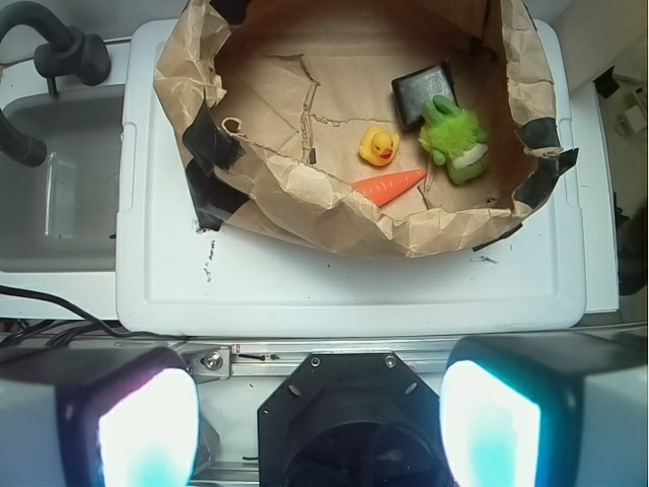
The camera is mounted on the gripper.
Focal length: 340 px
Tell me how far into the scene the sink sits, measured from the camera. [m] 0.310 m
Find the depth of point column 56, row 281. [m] 0.300 m
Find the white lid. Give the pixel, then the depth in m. column 345, row 279, 0.286 m
